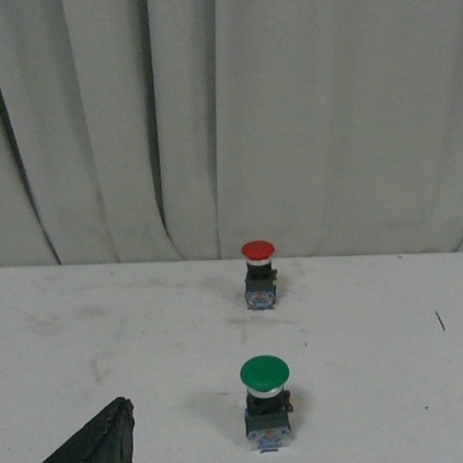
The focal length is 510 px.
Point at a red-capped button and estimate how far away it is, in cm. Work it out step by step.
Pixel: (259, 249)
Edges: (241, 251), (274, 251)
Size in pixels = 274 − 241 = 33 px
Real size ≈ 3.7 cm
Depth = focal length × real size ÷ size in pixels = 510 × 3.7 ÷ 33 = 57.2 cm
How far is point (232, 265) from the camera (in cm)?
69.9
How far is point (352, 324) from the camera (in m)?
0.574
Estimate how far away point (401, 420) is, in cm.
44.7
